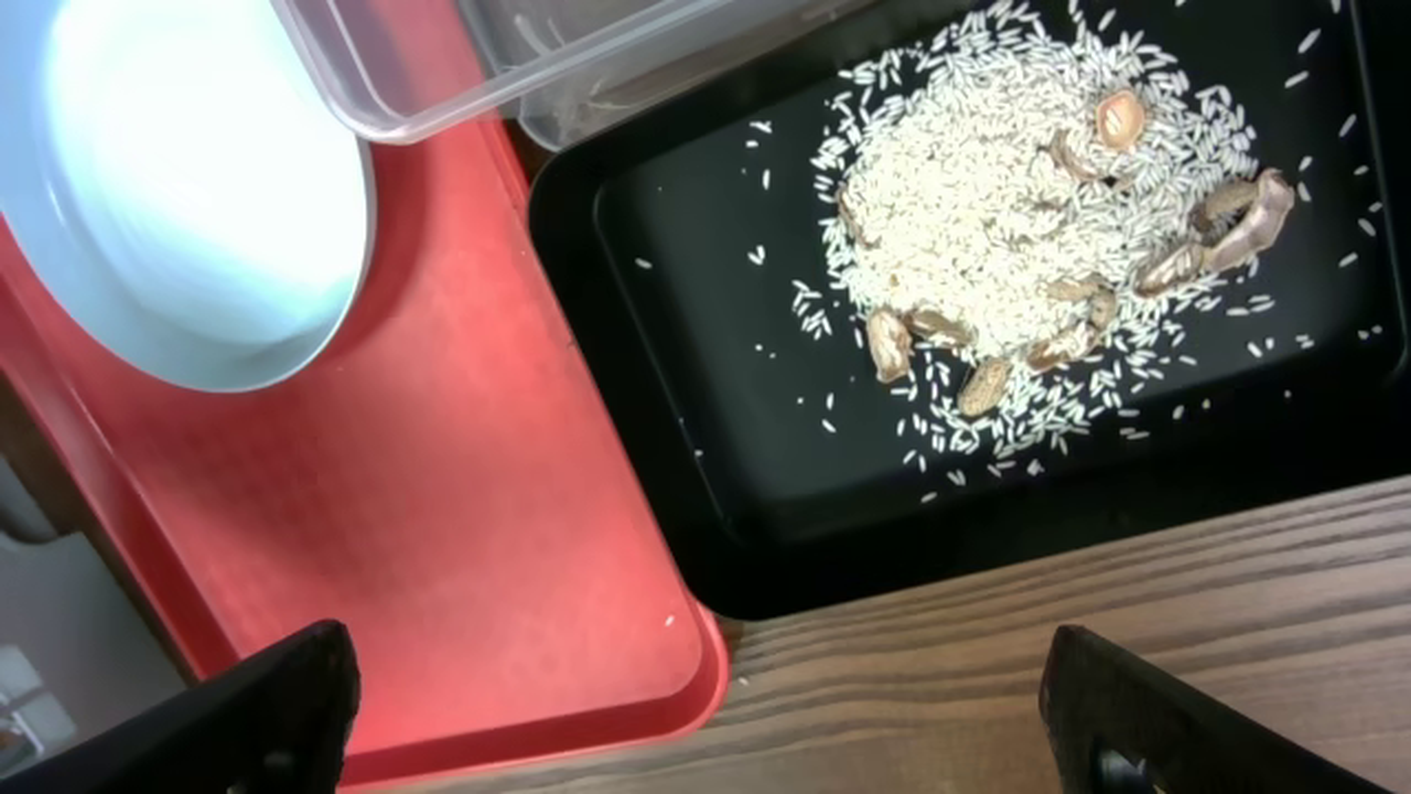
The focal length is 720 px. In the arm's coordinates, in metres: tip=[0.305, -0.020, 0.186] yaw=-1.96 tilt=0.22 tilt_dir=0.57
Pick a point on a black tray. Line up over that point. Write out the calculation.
Black tray: at (801, 528)
Spot straight below the gripper: (791, 340)
Offset right in the image ≈ 0.007 m
Offset up in the image ≈ -0.080 m
Image right, in the arm's axes = (cos(yaw), sin(yaw)) = (cos(-1.96), sin(-1.96)) = (-0.379, -0.925)
Image up, in the arm's axes = (-sin(yaw), cos(yaw)) = (0.925, -0.379)
Move = offset right · image right + offset up · image up = 0.007 · (-0.379, -0.925) + (-0.080) · (0.925, -0.379) = (-0.077, 0.024) m
New position = tip + move = (0.305, -0.020) + (-0.077, 0.024) = (0.228, 0.004) m
Distance to move = √((-0.077)² + 0.024²) = 0.081 m
Already lined up (within 0.02 m)? 0.081 ≥ 0.02, so no
